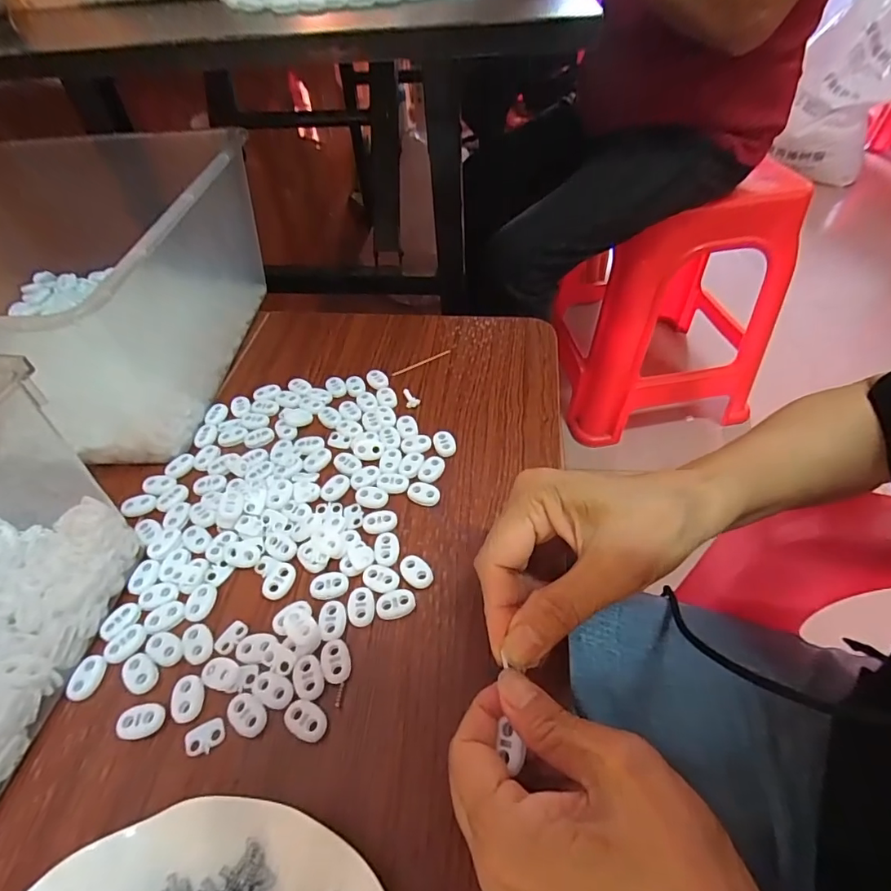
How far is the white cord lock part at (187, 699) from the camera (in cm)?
25.3
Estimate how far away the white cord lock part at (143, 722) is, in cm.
24.7
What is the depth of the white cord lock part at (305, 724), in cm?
24.4
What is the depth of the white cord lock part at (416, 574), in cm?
29.3
